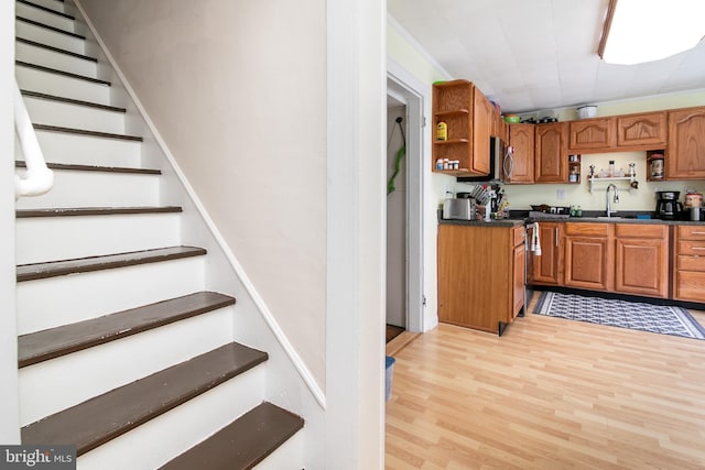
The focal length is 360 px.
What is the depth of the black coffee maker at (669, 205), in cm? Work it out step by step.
Opposite edges: (668, 190), (668, 220)
True span ≈ 33.3 cm
Span in the image = 220 - 190 = 30 px
Depth = focal length × true span / span in the image = 360 × 33.3 / 30 = 399.6 cm
